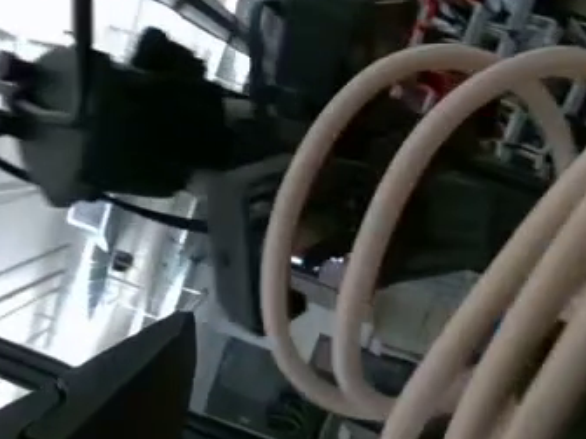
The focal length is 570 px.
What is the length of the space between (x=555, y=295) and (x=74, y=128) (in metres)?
0.194

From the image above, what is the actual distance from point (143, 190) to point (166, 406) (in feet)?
0.557

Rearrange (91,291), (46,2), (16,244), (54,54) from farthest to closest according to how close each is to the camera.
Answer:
(91,291)
(16,244)
(46,2)
(54,54)

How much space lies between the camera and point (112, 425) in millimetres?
68

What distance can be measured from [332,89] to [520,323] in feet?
0.528

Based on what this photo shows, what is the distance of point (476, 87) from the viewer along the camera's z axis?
13.9 centimetres

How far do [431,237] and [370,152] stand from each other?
0.040 m

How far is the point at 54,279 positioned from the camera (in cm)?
418.3

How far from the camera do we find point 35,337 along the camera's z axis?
4.114 m

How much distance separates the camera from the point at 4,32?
3.011 meters

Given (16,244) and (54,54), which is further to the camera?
(16,244)

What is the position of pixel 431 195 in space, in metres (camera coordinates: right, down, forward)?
(0.051, -0.009, 0.208)

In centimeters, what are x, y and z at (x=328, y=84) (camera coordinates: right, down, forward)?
(1.4, -5.4, 22.9)

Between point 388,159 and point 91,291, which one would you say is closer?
point 388,159

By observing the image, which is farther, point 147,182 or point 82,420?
point 147,182

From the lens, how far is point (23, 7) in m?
3.067

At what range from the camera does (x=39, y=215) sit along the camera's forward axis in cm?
387.8

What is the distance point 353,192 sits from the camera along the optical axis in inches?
8.22

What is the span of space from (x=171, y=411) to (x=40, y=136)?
0.187 meters

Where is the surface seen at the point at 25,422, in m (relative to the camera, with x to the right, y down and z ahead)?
(-0.030, 0.023, 0.062)

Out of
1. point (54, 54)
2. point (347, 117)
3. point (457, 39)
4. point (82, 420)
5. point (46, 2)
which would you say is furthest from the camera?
point (46, 2)

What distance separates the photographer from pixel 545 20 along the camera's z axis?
1989mm

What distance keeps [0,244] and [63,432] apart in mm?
3979
